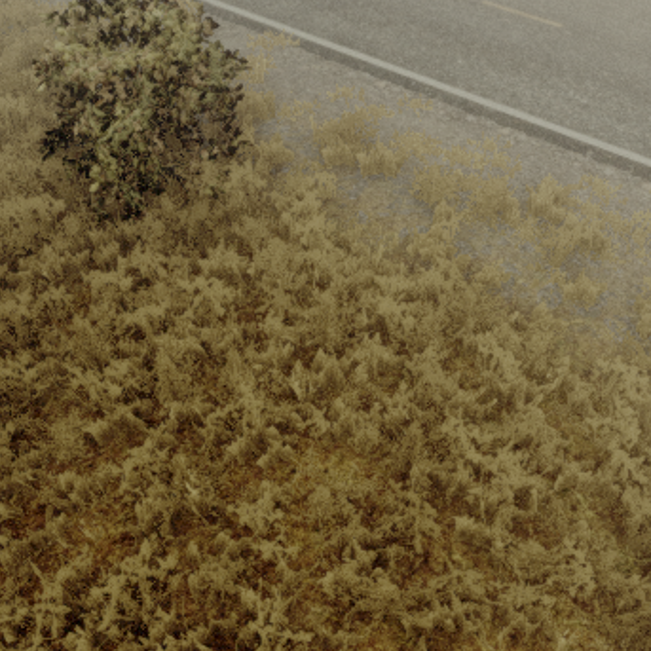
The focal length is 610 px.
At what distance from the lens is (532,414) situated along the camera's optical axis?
17.6 feet

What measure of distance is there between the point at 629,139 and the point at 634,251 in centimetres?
263

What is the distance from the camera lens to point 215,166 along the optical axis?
26.9ft

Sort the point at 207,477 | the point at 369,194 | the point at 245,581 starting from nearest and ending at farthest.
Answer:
the point at 245,581 → the point at 207,477 → the point at 369,194

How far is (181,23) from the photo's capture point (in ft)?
23.3

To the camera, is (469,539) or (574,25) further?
(574,25)

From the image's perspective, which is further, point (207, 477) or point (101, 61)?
point (101, 61)

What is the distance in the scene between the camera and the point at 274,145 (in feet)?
27.9

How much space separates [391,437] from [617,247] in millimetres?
4164

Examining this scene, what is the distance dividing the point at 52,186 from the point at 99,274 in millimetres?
2428

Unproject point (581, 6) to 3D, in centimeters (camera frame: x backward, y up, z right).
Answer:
(-1280, 668, 544)

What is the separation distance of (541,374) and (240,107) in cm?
609

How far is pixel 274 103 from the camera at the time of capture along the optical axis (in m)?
9.87

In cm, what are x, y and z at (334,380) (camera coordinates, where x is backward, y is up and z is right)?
(-618, -58, 11)

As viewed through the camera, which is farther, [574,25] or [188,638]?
[574,25]

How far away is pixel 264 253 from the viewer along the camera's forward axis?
22.7 feet

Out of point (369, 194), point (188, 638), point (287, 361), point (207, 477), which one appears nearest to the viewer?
point (188, 638)

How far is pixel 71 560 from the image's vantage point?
180 inches

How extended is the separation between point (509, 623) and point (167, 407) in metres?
3.59

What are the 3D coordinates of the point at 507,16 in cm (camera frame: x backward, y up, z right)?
(-1222, 613, 367)

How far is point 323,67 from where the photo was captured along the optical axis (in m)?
11.0

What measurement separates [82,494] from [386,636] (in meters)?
2.79

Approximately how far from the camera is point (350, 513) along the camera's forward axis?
4.99m
